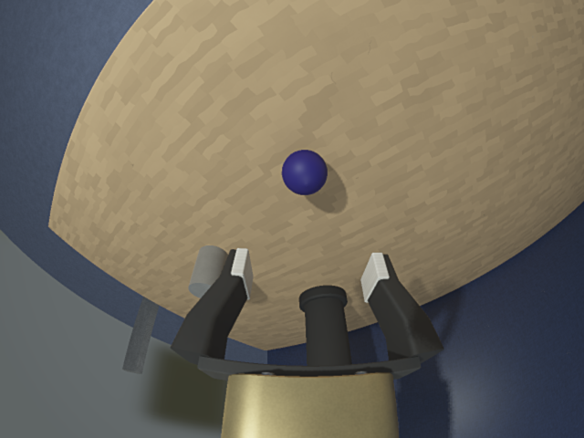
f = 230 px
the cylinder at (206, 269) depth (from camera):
0.28 metres
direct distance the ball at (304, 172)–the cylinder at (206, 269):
0.18 metres
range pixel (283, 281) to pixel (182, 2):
0.39 metres
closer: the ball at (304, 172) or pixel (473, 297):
the ball at (304, 172)
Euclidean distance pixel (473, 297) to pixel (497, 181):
0.34 metres
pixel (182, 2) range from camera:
0.11 metres
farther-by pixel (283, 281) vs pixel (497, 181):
0.14 metres
